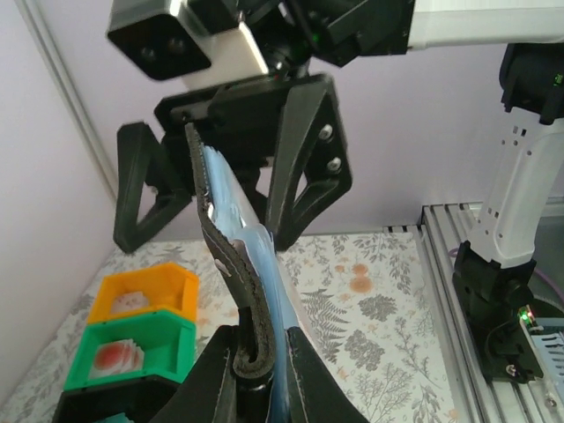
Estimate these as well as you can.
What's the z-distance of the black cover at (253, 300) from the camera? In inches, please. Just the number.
3.2
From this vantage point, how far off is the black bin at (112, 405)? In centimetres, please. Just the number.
53.7
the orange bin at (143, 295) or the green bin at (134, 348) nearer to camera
green bin
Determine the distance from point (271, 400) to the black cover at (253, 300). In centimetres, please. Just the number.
2.0
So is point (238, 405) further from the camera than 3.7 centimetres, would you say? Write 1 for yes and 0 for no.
1
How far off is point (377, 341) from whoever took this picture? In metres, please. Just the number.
0.612
